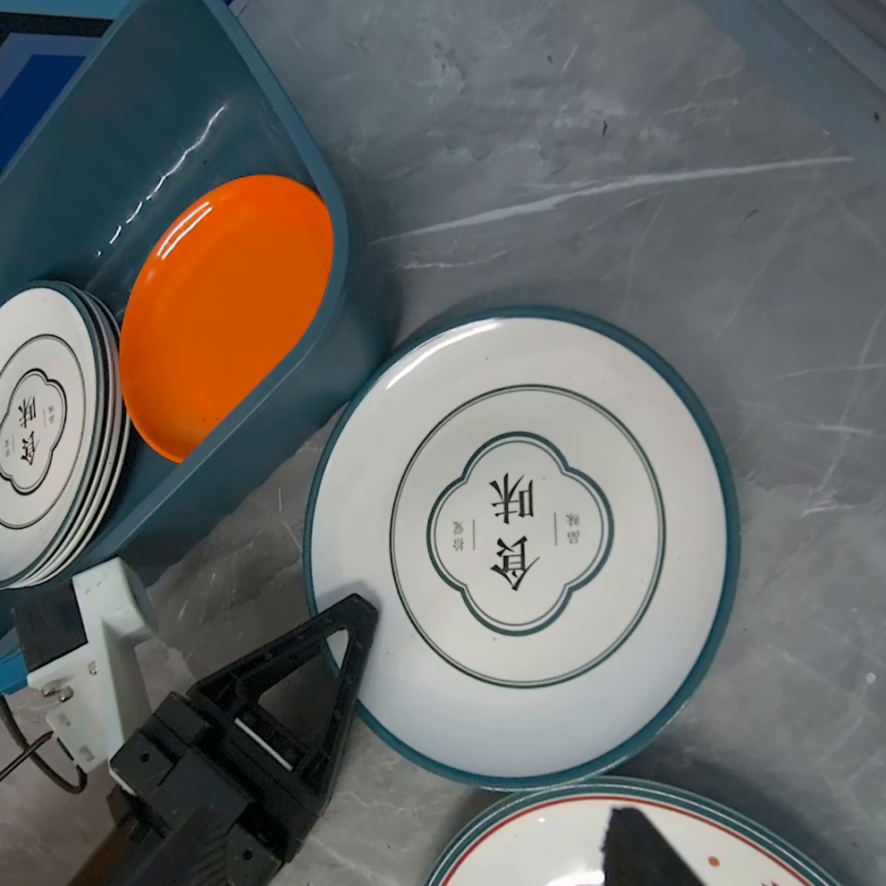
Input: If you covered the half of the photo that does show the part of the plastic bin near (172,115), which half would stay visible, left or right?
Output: right
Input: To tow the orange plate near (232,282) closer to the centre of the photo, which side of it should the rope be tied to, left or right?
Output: right
